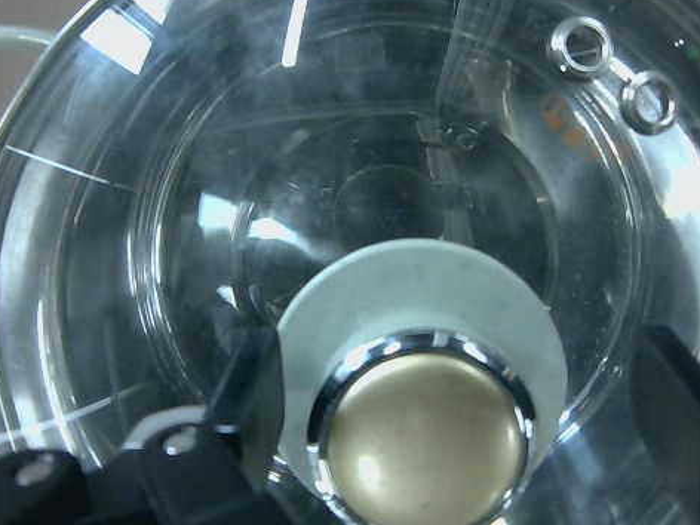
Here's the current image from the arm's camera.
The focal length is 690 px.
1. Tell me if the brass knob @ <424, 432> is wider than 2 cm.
Yes.
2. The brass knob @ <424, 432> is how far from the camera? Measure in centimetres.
12.9
